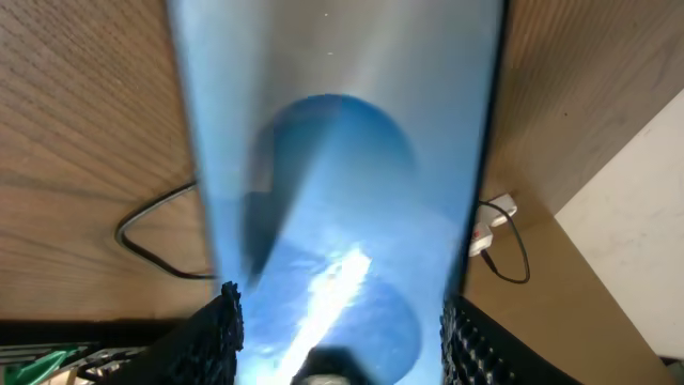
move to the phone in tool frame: left 0.003 m; up 0.038 m; forward 0.135 m
